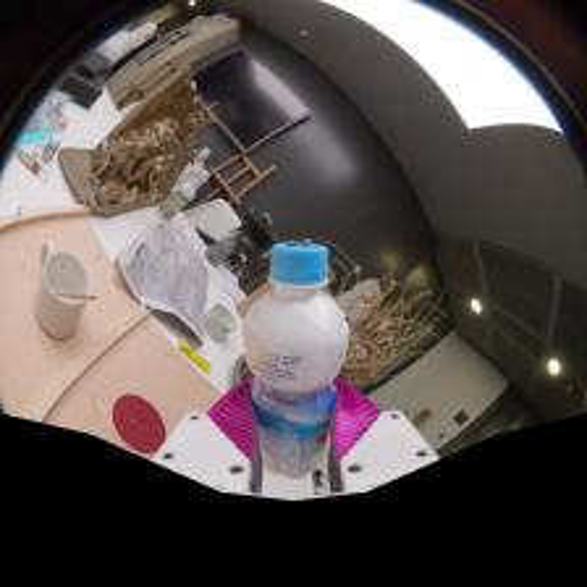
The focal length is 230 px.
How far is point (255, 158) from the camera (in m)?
2.098
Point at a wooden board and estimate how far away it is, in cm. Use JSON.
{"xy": [142, 362], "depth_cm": 30.4}
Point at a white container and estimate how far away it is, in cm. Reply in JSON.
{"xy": [297, 336], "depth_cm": 9.5}
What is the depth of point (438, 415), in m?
2.597
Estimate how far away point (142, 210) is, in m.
0.576
